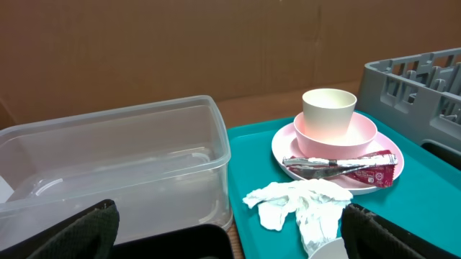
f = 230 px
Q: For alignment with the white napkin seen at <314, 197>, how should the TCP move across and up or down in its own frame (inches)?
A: The gripper should go 3.9 inches to the right and 4.8 inches down.
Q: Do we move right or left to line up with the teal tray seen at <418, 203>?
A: Pretty sure it's right.
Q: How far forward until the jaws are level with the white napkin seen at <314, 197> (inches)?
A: 5.6 inches.
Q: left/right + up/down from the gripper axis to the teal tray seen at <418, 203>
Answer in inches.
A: Aligning the claw with the teal tray seen at <418, 203> in the gripper frame takes 8.9 inches to the right and 5.1 inches down.
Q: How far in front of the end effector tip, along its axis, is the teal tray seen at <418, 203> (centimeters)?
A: That'd be 14.1 centimeters.
